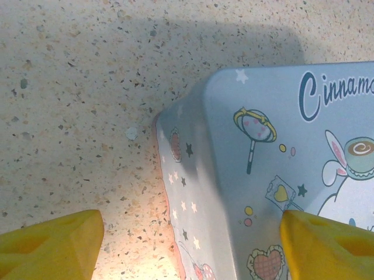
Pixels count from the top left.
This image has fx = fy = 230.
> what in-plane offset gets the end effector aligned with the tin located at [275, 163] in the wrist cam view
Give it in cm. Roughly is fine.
3 cm to the right, 2 cm up
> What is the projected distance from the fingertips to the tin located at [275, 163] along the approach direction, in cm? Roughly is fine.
1 cm
